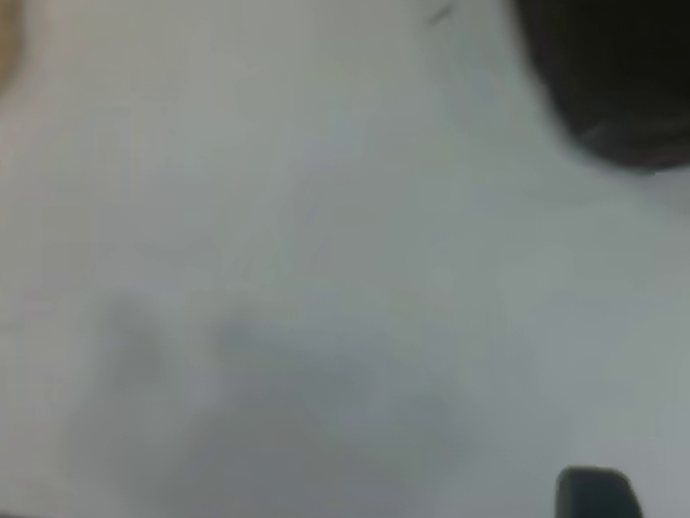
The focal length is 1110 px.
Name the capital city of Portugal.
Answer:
The capital city of Portugal is Lisbon.
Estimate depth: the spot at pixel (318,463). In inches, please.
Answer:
18.7 in
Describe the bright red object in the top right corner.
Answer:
The object in the top right corner is not red; it is very dark, almost black.
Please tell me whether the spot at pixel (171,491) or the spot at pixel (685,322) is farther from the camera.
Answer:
The spot at pixel (171,491)
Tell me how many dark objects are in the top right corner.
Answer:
There is one dark object in the top right corner.
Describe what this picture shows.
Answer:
It is a blurry close view of a plain pale grey surface with soft shadows, a dark object in the top right, a dark blunt tip at the bottom right and a bit of something tan at the top left edge.
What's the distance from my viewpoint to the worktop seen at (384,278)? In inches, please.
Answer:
18.6 in
